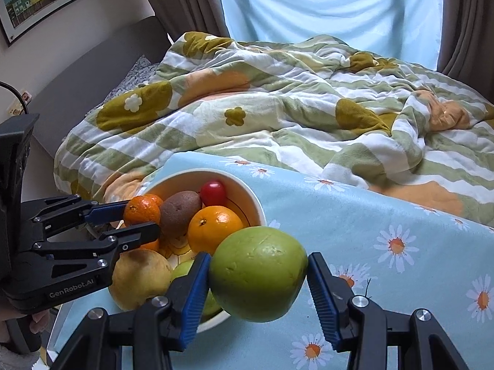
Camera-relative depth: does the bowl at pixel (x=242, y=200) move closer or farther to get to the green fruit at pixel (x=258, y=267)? Closer.
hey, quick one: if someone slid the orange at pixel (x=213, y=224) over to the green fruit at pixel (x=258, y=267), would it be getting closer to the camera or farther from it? Closer.
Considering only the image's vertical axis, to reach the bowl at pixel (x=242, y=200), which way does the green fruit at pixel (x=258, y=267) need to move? Up.
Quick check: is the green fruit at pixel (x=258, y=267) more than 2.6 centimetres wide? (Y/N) Y.
